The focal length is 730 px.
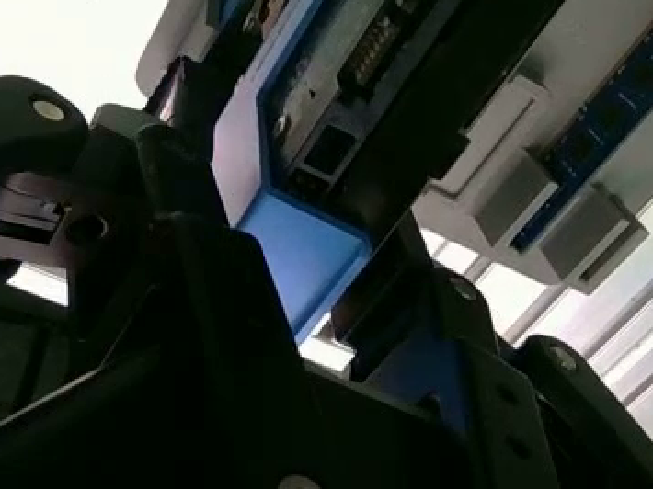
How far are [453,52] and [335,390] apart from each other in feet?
0.18

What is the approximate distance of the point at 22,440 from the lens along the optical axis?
0.07 m

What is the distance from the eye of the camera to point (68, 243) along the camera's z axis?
102mm

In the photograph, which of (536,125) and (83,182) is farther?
(536,125)

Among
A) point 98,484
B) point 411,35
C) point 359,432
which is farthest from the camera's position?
point 411,35

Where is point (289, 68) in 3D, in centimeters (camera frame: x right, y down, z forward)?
(-0.7, -3.3, 13.6)

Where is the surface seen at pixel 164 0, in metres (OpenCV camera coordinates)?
(-0.058, -0.087, 0.252)

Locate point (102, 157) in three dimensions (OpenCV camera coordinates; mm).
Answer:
(-35, -14, 110)

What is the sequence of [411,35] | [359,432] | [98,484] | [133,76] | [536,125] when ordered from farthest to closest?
[536,125] → [133,76] → [411,35] → [359,432] → [98,484]

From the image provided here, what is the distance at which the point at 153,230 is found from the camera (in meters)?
0.10

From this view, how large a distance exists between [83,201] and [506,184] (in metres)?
0.23

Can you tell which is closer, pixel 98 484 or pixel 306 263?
pixel 98 484

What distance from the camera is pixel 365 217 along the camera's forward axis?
0.12 meters

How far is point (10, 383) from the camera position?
4.423 ft

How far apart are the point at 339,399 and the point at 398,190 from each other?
0.144 ft

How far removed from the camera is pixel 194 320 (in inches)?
3.15

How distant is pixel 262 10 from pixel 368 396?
0.13 m

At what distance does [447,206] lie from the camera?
0.30 m

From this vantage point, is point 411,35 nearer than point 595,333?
Yes

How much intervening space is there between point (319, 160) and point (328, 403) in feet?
0.14

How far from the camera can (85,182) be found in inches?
4.00

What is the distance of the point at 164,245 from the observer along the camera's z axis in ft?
0.30

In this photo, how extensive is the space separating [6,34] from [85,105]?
0.04 meters
